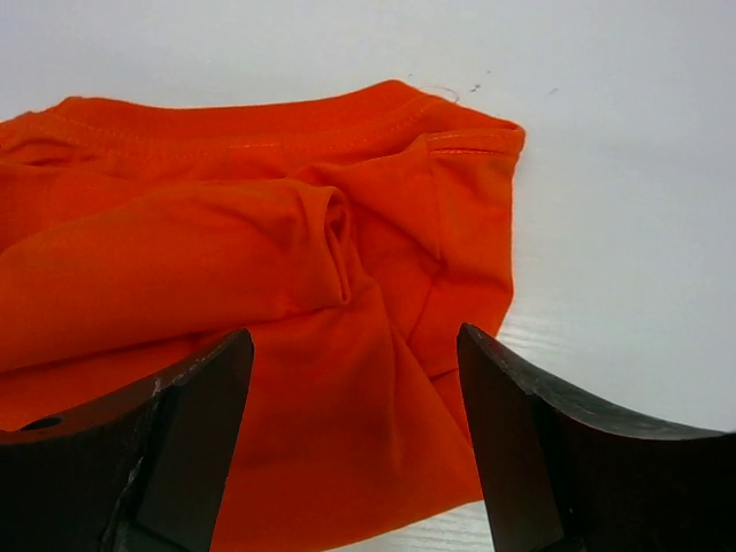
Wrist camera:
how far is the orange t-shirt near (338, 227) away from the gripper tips approximately 6.9 cm
